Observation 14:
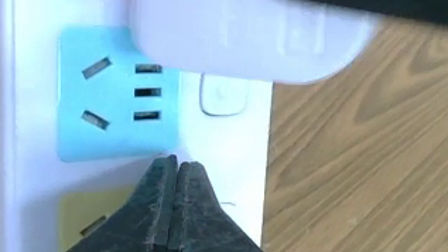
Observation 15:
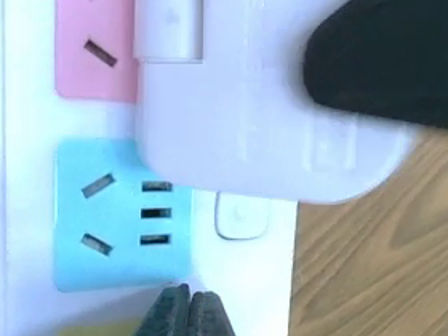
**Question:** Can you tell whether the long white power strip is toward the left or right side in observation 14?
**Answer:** left

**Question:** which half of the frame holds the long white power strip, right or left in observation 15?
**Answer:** left

